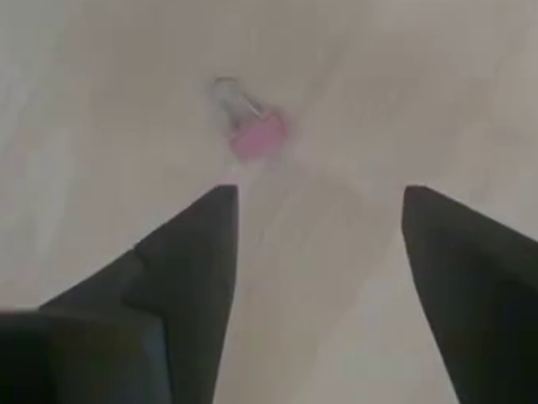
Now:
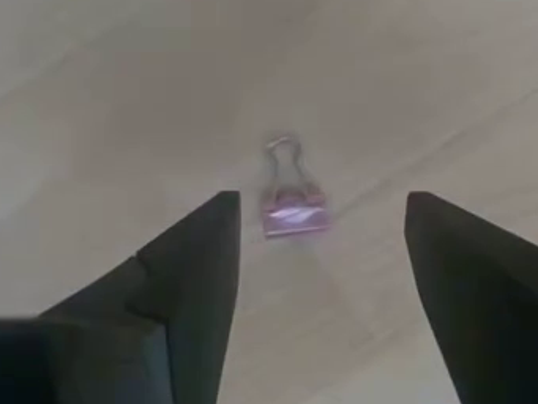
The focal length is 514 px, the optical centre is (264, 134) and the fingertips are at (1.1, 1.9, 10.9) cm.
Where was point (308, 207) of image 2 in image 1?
[264, 120]
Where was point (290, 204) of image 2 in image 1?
[249, 125]
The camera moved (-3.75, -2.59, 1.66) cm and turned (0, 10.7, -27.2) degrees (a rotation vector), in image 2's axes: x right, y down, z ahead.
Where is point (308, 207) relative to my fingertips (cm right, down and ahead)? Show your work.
Same point in image 1: (264, 120)
Lens distortion: small
Without the rotation = (264, 120) rotated by (0, -10.7, 27.2) degrees = (177, 99)
Parallax in x = 177 − 308 = -131 px
Pixels from centre = 177 − 264 = -87 px
Depth = (focal length × move right − pixels from centre × move ahead) ÷ parallax = (514 × (-3.75) − (-87) × 1.66) ÷ (-131) = (-1927.5 − (-144.42)) ÷ (-131) = -1783.08 ÷ (-131) = 13.6 cm
Right of the camera = (x − centre x) × depth ÷ focal length = (308 − 264) × 13.6 ÷ 514 = 1.2 cm
Down from the camera = (y − centre y) × depth ÷ focal length = (207 − 134) × 13.6 ÷ 514 = 1.9 cm
Offset = (right, down, depth) − fingertips = (1.2, 1.9, 13.6) − (1.1, 1.9, 10.9) = (0.1, 0.0, 2.7) cm
Between the fingers? no
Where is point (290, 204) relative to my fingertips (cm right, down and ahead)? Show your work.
Same point in image 1: (249, 125)
Lens distortion: small
Without the rotation = (249, 125) rotated by (0, -10.7, 27.2) degrees = (161, 96)
Parallax in x = 161 − 290 = -129 px
Pixels from centre = 161 − 264 = -103 px
Depth = (focal length × move right − pixels from centre × move ahead) ÷ parallax = (514 × (-3.75) − (-103) × 1.66) ÷ (-129) = (-1927.5 − (-170.98)) ÷ (-129) = -1756.52 ÷ (-129) = 13.6 cm
Right of the camera = (x − centre x) × depth ÷ focal length = (290 − 264) × 13.6 ÷ 514 = 0.7 cm
Down from the camera = (y − centre y) × depth ÷ focal length = (204 − 134) × 13.6 ÷ 514 = 1.9 cm
Offset = (right, down, depth) − fingertips = (0.7, 1.9, 13.6) − (1.1, 1.9, 10.9) = (-0.4, 0.0, 2.7) cm
Between the fingers? no
